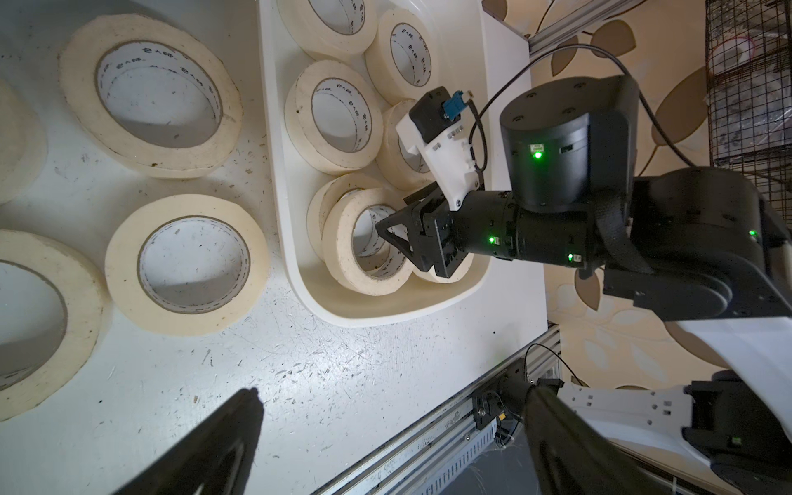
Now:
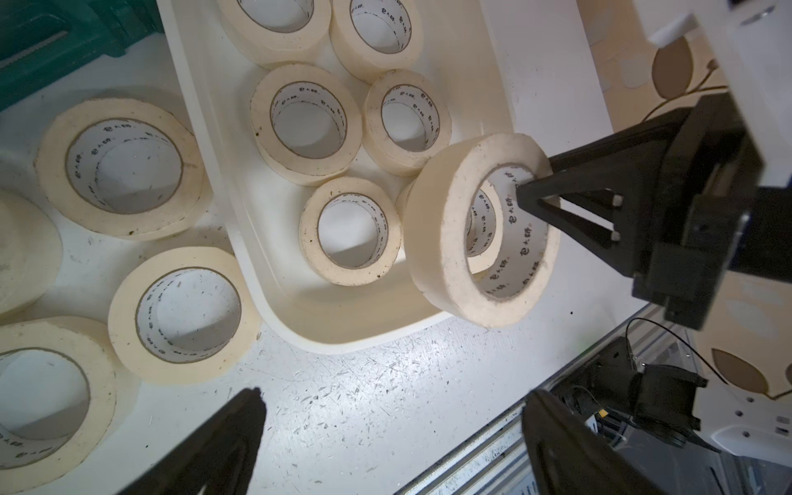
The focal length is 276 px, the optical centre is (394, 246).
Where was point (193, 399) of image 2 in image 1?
[166, 355]
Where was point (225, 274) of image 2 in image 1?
[242, 233]
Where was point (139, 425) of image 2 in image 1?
[97, 376]
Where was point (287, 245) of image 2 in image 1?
[292, 221]
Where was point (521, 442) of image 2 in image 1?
[445, 434]
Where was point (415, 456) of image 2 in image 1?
[364, 439]
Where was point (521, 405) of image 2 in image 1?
[451, 403]
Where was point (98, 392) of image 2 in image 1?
[77, 327]
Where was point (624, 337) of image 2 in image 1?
[523, 358]
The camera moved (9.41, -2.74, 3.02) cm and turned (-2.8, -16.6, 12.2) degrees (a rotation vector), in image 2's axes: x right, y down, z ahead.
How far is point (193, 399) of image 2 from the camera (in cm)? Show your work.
Same point in image 1: (166, 355)
Lens distortion: small, but non-square pixels can throw off triangulation
Estimated depth ≈ 27.2 cm
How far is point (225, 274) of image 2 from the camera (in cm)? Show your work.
Same point in image 1: (242, 233)
Lens distortion: small
With the camera's turn undone = (242, 233) rotated by (2.8, 16.6, -12.2) degrees = (333, 243)
Disparity in x = 333 - 225 = 108 px
Pixels from centre = 333 - 394 = -61 px
Depth = (focal length × move right - pixels from centre × move ahead) / disparity = (276 × 9.41 - (-61) × 3.02) / 108 = (2597.16 - (-184.22)) / 108 = 2781.38 / 108 = 25.8 cm
